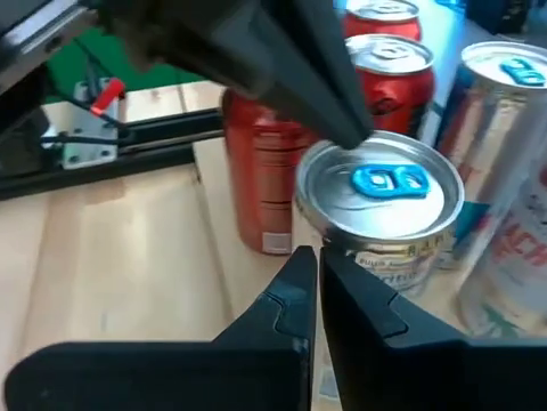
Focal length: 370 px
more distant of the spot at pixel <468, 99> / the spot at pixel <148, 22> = spot at pixel <468, 99>
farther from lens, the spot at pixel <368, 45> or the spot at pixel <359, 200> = spot at pixel <368, 45>
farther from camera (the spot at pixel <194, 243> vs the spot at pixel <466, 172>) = spot at pixel <194, 243>
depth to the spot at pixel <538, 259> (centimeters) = 15.5
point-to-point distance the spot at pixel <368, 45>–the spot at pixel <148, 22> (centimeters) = 15.8
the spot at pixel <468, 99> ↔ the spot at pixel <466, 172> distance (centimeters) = 3.9
